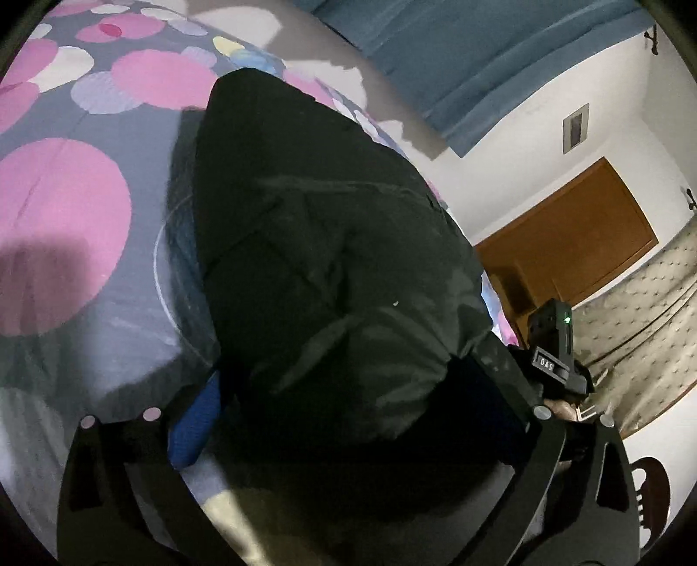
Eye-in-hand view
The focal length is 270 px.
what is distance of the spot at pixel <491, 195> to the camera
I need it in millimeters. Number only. 1592
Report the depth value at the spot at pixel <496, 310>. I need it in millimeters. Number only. 632
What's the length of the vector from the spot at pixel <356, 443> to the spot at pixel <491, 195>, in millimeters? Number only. 1906
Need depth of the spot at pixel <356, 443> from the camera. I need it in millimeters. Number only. 78
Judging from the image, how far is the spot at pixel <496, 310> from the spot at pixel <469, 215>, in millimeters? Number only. 1351
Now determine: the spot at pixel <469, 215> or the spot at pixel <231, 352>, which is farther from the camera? spot at pixel <469, 215>
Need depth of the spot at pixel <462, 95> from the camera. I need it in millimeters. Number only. 710
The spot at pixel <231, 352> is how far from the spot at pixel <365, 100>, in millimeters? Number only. 917
